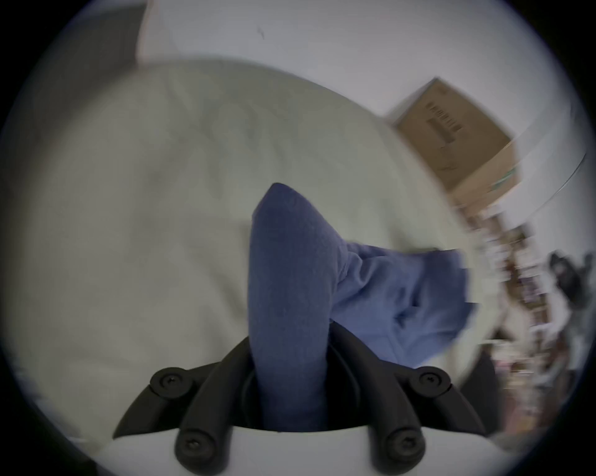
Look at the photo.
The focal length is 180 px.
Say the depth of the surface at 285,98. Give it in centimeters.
24.2 centimeters.
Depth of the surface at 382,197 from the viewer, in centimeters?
19.8 centimeters.
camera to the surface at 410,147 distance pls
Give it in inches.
16.3 inches.
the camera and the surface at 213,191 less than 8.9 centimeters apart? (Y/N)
N.
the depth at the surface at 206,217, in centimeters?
11.4 centimeters.
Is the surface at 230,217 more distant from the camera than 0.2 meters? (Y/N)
N.
